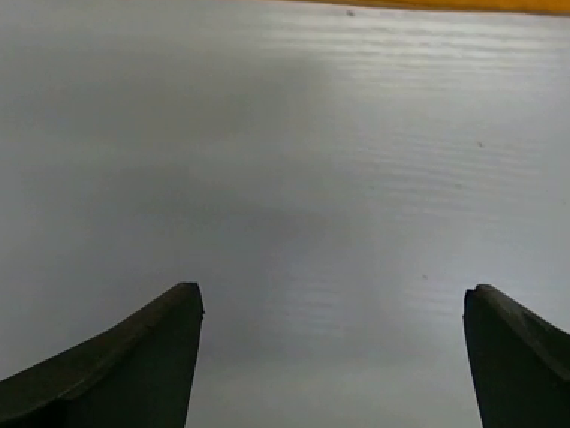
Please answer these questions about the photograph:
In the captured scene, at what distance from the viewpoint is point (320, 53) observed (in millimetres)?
239

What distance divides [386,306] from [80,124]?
15.1cm

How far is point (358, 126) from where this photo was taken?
9.68 inches

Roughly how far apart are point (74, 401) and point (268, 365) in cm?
19.6

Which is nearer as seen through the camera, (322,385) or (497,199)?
(497,199)

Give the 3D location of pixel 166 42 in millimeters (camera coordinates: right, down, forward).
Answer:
(-47, -68, 239)

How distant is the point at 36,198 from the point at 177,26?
0.302 feet

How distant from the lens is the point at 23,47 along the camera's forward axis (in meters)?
0.240

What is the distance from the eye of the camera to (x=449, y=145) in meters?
0.247

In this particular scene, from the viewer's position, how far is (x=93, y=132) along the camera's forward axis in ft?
0.812

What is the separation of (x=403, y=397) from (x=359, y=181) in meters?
0.105

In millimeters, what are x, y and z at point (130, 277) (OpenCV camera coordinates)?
(-66, 27, 262)

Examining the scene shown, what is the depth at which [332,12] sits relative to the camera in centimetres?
23.6

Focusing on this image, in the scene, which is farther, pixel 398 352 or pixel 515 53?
pixel 398 352

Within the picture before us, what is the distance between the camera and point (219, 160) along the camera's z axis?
250 millimetres

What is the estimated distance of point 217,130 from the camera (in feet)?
0.810

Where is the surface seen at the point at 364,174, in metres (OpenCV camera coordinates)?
(0.034, -0.017, 0.250)

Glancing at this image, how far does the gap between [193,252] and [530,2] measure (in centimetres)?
17.4

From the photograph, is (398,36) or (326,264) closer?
(398,36)

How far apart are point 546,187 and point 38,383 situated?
0.225m

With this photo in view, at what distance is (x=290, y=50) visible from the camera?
23.9cm
